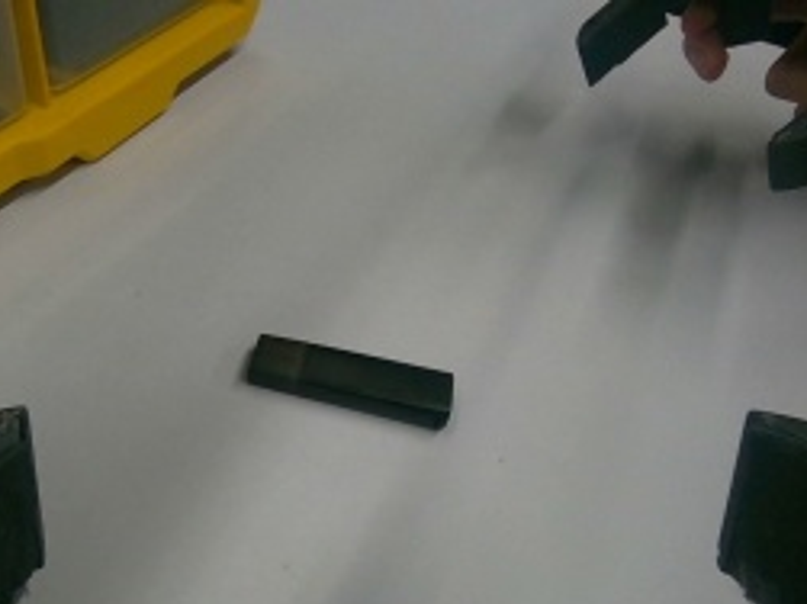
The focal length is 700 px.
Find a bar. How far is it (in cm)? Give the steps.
Pixel: (352, 380)
Edges: (246, 359), (450, 403)
Size in pixels = √((450 - 246)² + (403 - 359)²) = 209 px
Physical size ≈ 6.2 cm
Depth = focal length × physical size / size in pixels = 700 × 6.2 / 209 = 20.8 cm
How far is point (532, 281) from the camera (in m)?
0.26
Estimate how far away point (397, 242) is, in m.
0.26
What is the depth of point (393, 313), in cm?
23.9
